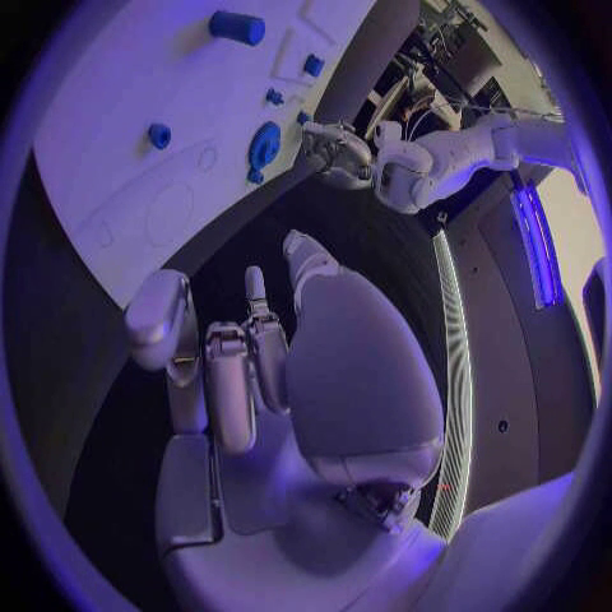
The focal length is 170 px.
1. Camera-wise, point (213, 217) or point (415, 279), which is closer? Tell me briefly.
point (213, 217)
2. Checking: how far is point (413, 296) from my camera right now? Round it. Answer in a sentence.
It's 1.18 meters away.
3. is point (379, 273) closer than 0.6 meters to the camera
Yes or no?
No
